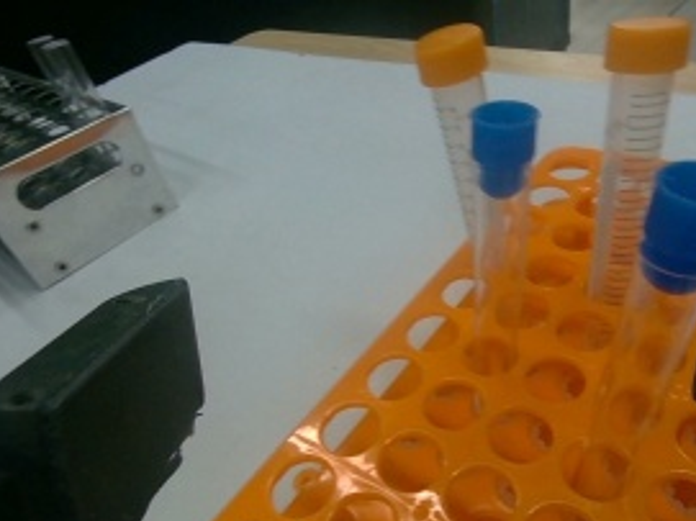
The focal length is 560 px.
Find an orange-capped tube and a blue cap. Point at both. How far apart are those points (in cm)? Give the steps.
Orange-capped tube: at (450, 52), depth ≈ 15.8 cm
Blue cap: at (504, 119), depth ≈ 13.3 cm
Offset across the image ≈ 3.0 cm
Depth offset = 15.8 - 13.3 = 2.5 cm
Total distance = sqrt(offset across the image^2 + depth offset^2) = sqrt(3.0^2 + 2.5^2) = 3.9 cm
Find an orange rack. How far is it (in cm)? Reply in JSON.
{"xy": [414, 509], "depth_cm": 14.7}
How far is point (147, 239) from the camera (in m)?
0.364
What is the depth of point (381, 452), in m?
0.160
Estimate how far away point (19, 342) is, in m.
0.309
